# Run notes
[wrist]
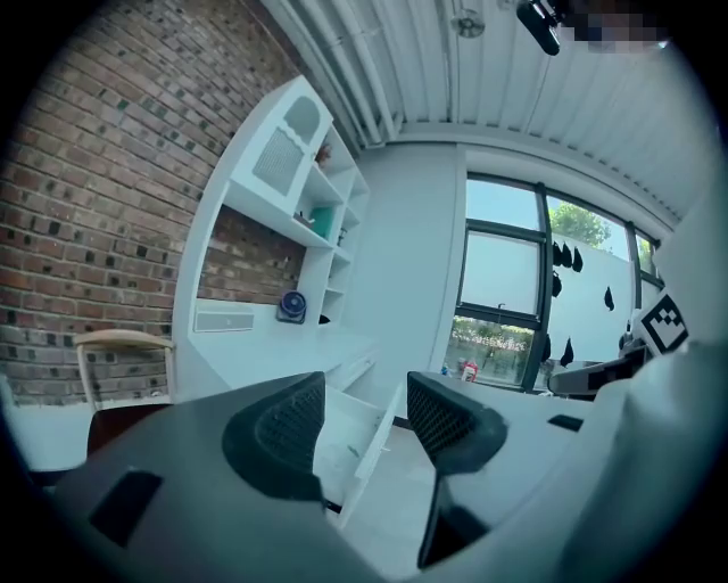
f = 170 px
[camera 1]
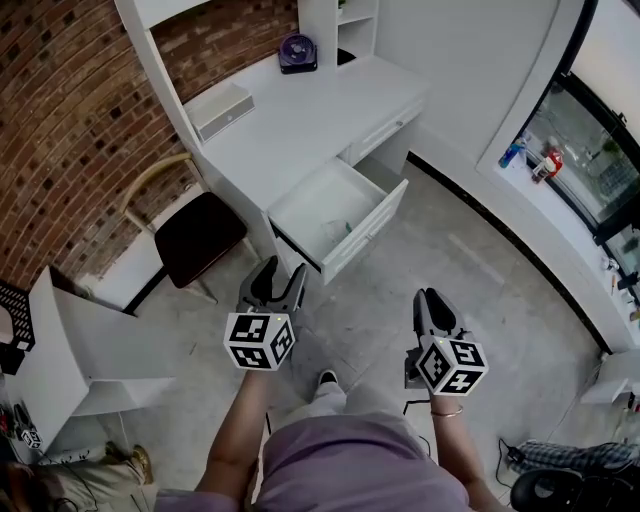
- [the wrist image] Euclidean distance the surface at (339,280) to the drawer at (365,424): 97.2 cm
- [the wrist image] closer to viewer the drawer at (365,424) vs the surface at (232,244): the drawer at (365,424)
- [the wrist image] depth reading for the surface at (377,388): 125.5 cm
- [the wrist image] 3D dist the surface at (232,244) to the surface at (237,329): 43.6 cm
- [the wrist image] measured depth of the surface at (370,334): 130.8 cm
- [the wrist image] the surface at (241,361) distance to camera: 37.4 cm
